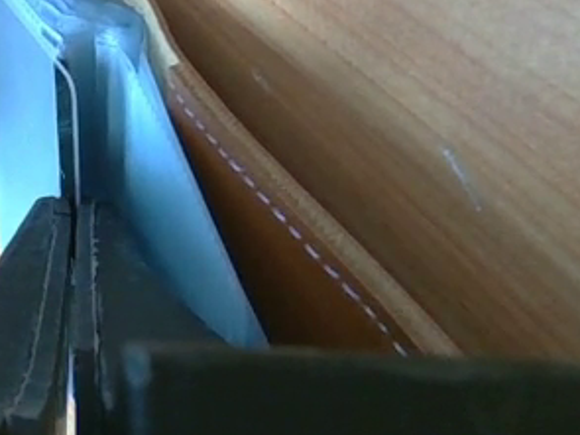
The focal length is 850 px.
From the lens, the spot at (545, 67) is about 9 centimeters away.
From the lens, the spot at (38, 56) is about 14 centimeters away.
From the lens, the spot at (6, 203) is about 18 centimeters away.
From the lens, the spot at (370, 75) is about 10 centimeters away.
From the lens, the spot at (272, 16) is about 11 centimeters away.
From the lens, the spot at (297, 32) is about 11 centimeters away.
